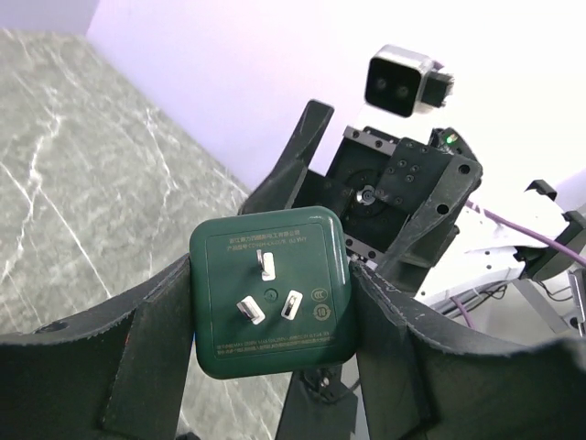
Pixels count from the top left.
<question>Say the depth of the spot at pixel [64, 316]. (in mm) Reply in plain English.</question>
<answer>That's 358 mm.</answer>
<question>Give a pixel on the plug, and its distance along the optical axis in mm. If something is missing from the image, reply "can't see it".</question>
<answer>[270, 304], 122 mm</answer>
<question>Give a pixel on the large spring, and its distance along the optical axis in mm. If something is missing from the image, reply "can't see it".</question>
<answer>can't see it</answer>
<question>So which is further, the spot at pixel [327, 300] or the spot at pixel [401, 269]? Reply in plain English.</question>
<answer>I think the spot at pixel [401, 269].</answer>
